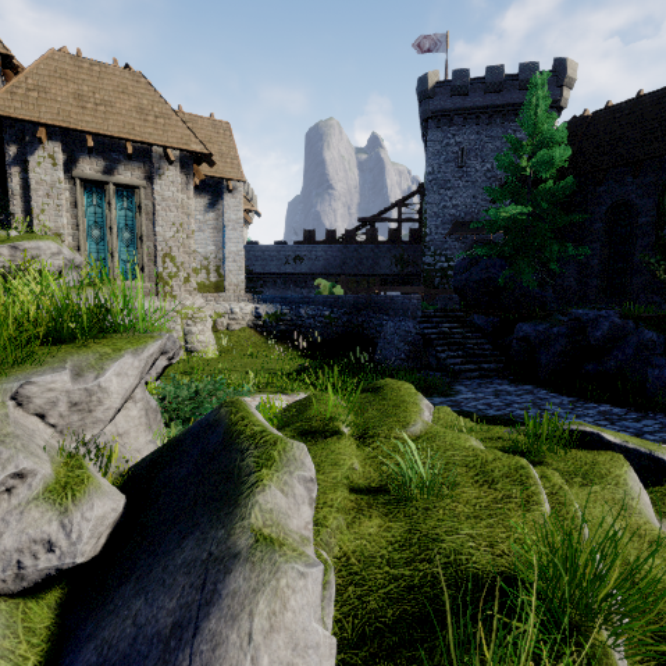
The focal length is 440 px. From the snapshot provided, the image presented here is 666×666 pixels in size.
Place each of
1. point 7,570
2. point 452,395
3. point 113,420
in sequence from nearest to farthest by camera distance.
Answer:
point 7,570
point 113,420
point 452,395

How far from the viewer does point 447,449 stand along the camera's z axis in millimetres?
4755

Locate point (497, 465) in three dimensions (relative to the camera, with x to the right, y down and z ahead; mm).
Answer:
(1643, 1334, 4354)

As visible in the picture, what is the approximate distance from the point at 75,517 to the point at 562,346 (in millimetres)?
13385

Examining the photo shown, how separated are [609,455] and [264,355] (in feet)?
47.4

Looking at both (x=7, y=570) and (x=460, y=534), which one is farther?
(x=460, y=534)

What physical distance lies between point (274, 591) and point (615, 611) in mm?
2047

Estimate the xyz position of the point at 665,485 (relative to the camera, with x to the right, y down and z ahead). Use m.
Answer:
(4.13, 1.91, 5.37)

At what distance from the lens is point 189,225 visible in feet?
58.8

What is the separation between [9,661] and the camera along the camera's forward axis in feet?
8.40

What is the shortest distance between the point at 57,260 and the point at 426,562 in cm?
1232

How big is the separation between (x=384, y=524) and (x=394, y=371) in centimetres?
1008

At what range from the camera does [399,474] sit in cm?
408

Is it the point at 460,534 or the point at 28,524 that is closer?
the point at 28,524

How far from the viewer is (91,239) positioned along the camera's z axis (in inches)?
642

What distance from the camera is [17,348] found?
4.32 meters

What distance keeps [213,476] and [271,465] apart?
52 cm

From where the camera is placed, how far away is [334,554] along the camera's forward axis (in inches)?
138

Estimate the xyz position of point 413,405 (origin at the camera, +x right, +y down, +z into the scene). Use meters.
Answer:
(1.10, 1.00, 5.97)

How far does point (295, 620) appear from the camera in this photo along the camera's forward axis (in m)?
2.02

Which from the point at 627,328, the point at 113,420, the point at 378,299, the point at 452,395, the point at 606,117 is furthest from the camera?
the point at 606,117

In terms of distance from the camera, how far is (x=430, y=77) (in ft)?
122

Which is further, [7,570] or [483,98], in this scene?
[483,98]
